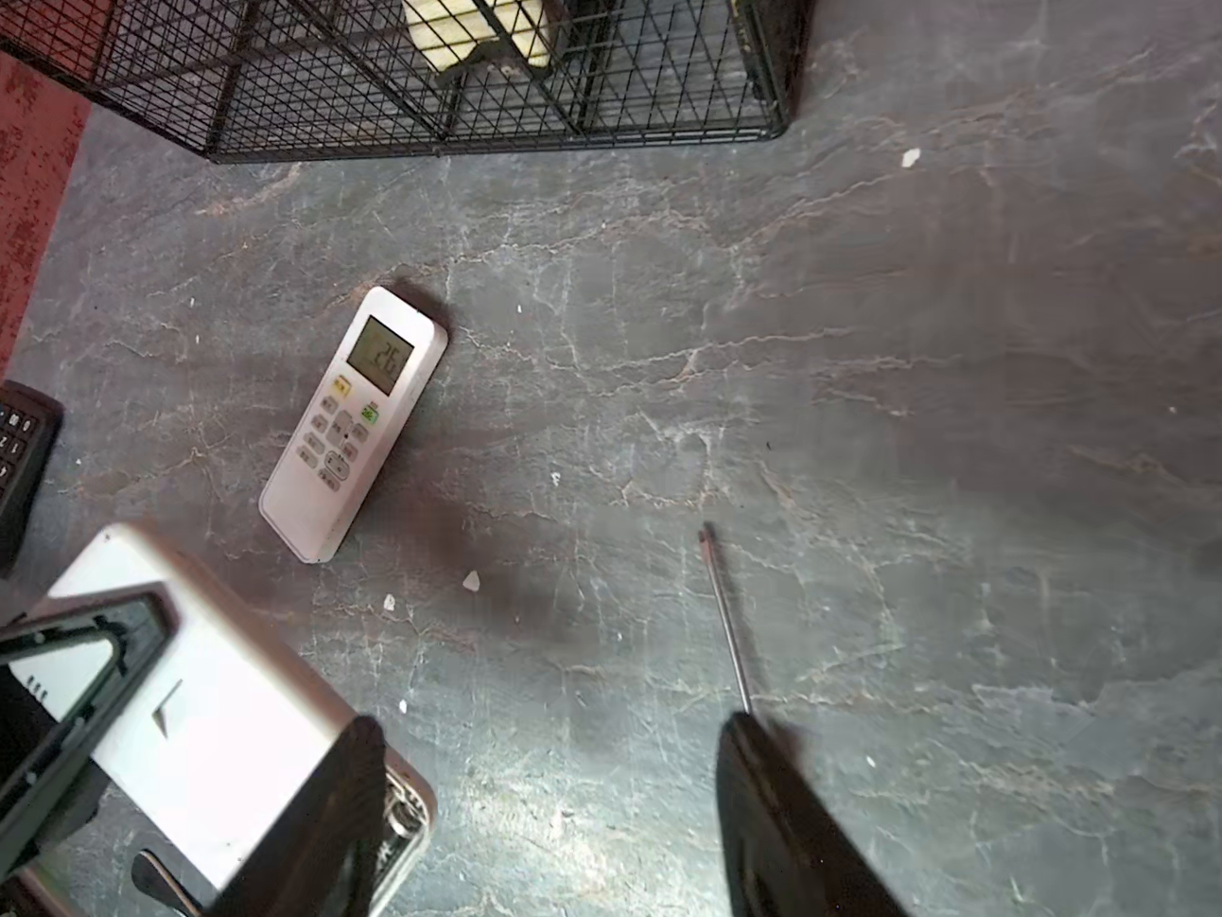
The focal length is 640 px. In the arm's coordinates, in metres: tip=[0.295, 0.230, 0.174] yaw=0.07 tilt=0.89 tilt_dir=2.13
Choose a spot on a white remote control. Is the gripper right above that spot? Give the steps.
White remote control: at (391, 349)
Spot straight below the gripper: (756, 660)
Offset right in the picture ~ -0.161 m
Offset up in the picture ~ 0.132 m
Picture right, in the arm's axes = (cos(yaw), sin(yaw)) = (cos(0.07), sin(0.07)) = (0.998, 0.070)
Picture up, in the arm's axes = (-sin(yaw), cos(yaw)) = (-0.070, 0.998)
Move = offset right * picture right + offset up * picture up = -0.161 * (0.998, 0.070) + 0.132 * (-0.070, 0.998) = (-0.170, 0.120) m
Goal = tip + move = (0.295, 0.230) + (-0.170, 0.120) = (0.125, 0.350) m
Distance to move = sqrt((-0.170)**2 + 0.120**2) = 0.208 m
Lined up (within 0.02 m)? 0.208 >= 0.02, so no
